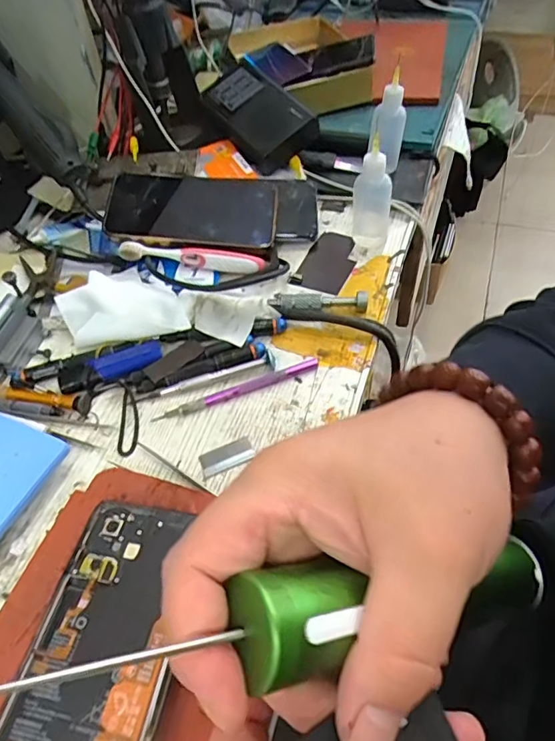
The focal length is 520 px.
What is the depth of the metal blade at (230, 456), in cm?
36.9
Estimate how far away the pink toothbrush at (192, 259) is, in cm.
48.9
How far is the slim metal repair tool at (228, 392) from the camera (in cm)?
40.0
